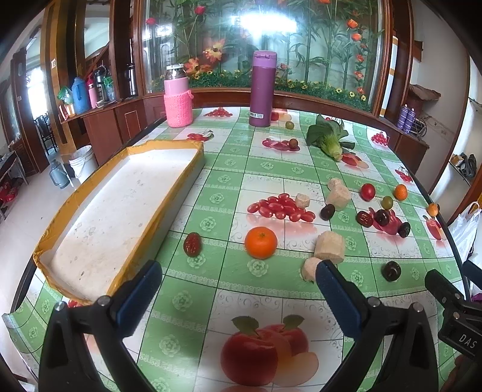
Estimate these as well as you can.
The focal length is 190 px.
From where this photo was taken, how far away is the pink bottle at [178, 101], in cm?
41.7 cm
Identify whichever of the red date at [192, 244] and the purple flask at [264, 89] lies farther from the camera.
the purple flask
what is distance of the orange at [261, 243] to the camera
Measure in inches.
7.3 in
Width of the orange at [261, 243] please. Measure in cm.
3.5 cm
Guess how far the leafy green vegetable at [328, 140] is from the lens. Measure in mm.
364 mm
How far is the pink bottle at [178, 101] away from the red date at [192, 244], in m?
0.407 m
